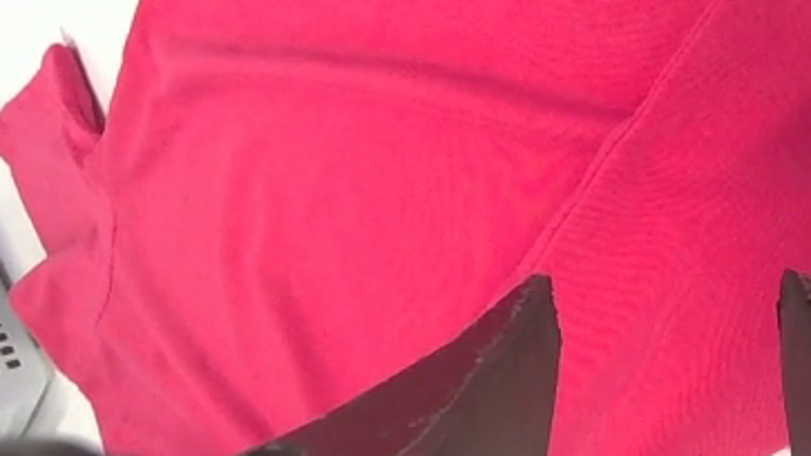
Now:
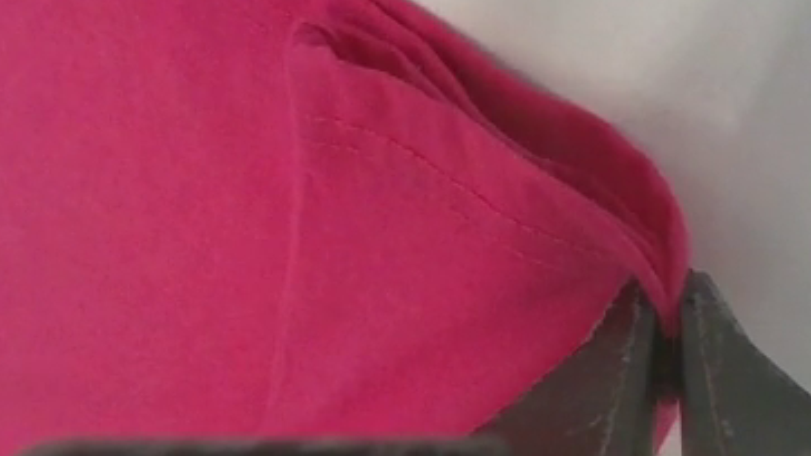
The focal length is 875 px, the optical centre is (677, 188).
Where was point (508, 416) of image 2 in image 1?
on the gripper
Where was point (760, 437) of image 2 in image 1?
on the gripper
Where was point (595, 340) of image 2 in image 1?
on the gripper
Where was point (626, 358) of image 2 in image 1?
on the gripper
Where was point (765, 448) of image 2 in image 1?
on the gripper
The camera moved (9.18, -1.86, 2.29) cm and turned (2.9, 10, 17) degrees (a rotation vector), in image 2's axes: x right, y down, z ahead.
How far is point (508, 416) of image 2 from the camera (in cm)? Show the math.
Match in image 1: it moves with the camera, so can't triangulate
Estimated depth: about 8.6 cm
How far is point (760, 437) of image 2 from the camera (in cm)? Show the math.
Match in image 1: it moves with the camera, so can't triangulate
Estimated depth: about 8.0 cm
